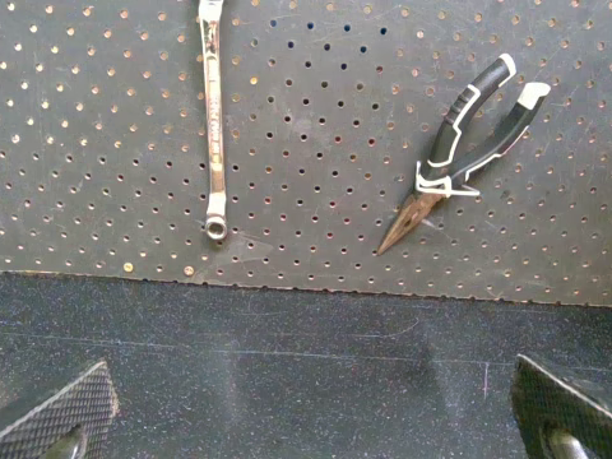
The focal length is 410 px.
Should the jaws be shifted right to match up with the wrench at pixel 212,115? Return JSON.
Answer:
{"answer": false}
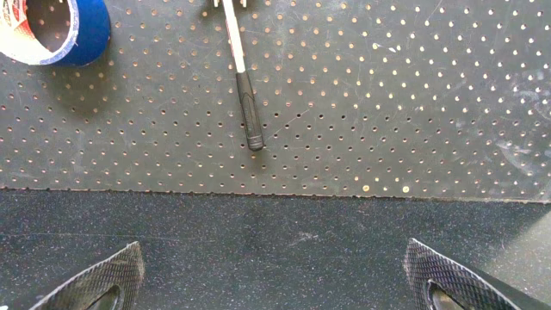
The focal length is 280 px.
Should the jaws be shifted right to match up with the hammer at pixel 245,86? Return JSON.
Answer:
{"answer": false}
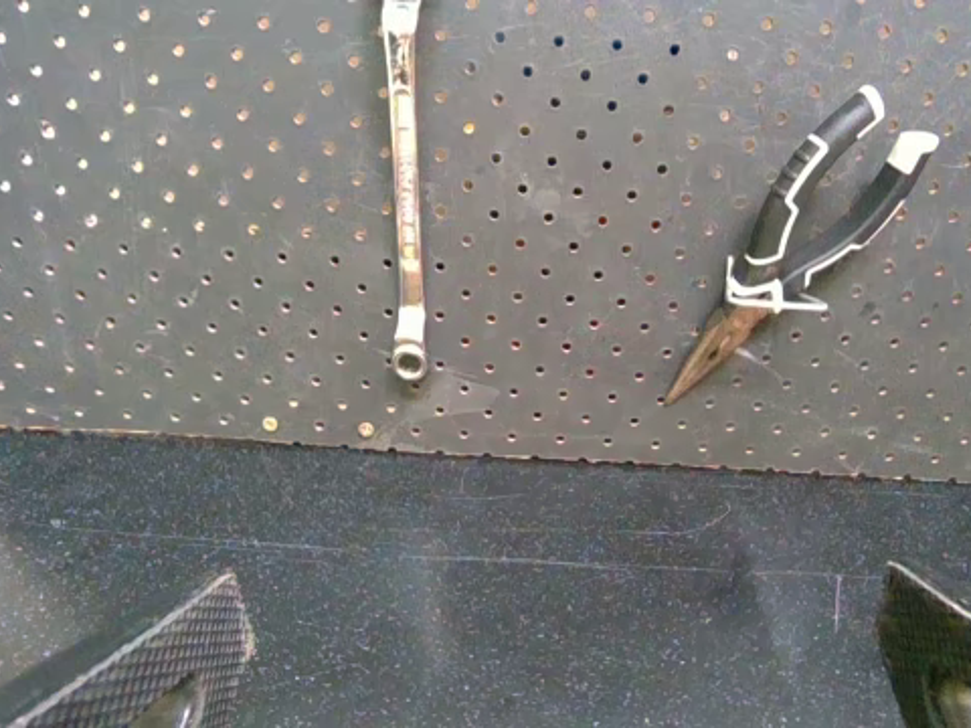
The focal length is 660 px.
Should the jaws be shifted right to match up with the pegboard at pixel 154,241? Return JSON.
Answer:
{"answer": false}
